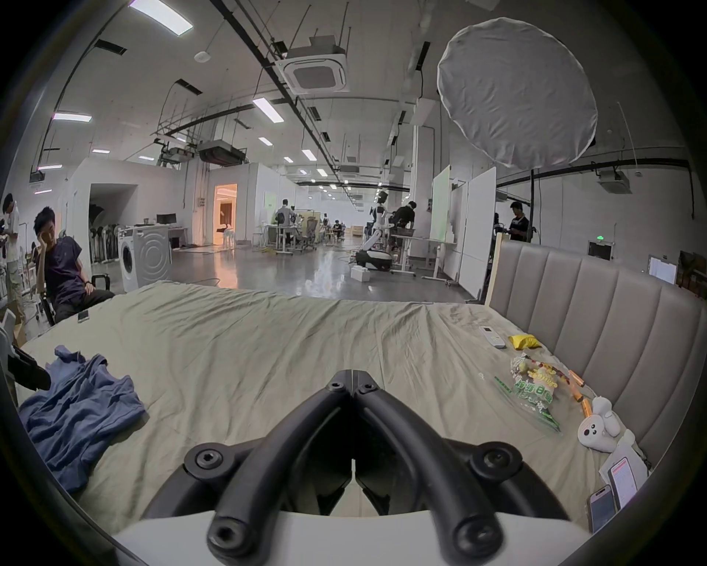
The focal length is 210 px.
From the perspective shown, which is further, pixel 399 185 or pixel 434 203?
pixel 399 185

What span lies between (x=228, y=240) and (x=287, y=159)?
12.445 feet

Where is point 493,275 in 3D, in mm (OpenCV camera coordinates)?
(704, -39, 900)

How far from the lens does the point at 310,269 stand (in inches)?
150.91

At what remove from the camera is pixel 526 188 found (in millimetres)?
5610

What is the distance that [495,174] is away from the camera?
189.7 centimetres

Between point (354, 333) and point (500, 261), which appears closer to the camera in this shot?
point (354, 333)

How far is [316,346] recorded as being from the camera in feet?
1.813

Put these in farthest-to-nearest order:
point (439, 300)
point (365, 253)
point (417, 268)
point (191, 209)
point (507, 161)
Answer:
point (191, 209)
point (417, 268)
point (365, 253)
point (439, 300)
point (507, 161)

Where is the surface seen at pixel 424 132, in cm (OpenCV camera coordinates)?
(205.7, -442.8, 486.7)

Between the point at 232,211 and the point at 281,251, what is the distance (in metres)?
3.314

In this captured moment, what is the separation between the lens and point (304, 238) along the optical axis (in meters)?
5.955

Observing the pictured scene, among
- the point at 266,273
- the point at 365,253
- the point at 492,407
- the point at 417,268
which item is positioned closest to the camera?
the point at 492,407

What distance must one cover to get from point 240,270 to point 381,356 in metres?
3.787

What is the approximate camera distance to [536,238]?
5.474 m

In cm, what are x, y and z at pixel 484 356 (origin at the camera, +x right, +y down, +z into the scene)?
(38.5, 21.5, 51.7)

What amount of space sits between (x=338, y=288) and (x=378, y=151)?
6579 mm

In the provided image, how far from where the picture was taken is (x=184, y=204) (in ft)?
17.645

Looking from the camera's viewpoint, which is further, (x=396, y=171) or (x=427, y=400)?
(x=396, y=171)

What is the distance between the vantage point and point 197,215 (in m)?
5.768

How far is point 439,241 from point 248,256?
171.44 inches

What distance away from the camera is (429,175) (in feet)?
17.033

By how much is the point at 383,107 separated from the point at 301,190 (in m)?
4.182
